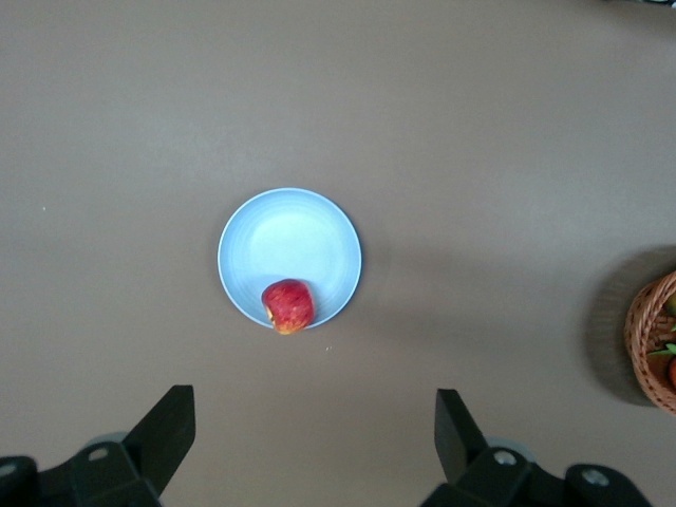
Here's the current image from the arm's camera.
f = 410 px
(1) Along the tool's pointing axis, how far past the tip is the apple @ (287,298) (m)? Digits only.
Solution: 0.367
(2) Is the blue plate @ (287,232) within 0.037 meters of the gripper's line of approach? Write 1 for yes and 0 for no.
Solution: 0
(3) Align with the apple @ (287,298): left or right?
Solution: left
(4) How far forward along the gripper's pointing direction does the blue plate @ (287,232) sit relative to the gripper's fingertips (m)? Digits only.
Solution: 0.427
